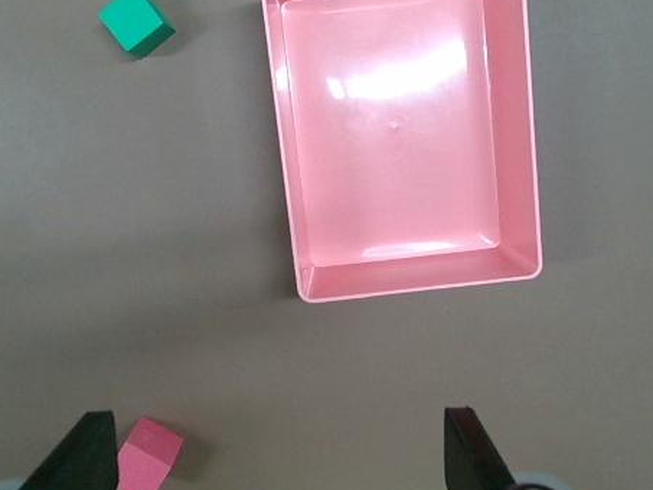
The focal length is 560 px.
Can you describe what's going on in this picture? A camera looks down on a plain grey surface with an empty pink rectangular tray near the top. A green block sits in the upper left and a pink block lies at the lower left. Two dark gripper fingers reach in from the bottom edge, with the pink block right beside the left one.
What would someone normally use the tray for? Holding or sorting small items
Compute the norm of the vector from the pink tray at pixel column 516, row 110 to point column 317, row 201. Tell me briefly. About 9.2 inches apart.
If I'm looking through this camera, how far away is point column 20, row 410? Tell me briefly. I'd estimate 27.4 inches.
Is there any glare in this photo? Yes, bright light reflects off the shiny inside of the tray.
